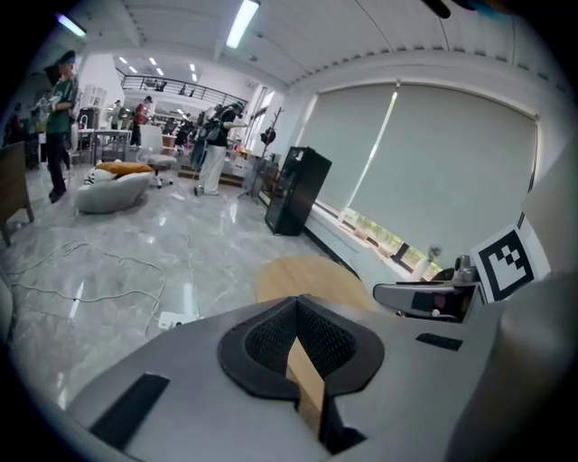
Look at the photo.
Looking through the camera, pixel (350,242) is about 1.42m away.
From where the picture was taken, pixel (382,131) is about 1.28m away.
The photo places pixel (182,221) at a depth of 1.13m.
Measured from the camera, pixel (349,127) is 1.65m away.
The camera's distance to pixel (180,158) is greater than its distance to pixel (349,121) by 0.99m.
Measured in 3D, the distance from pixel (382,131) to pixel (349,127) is 0.54m.
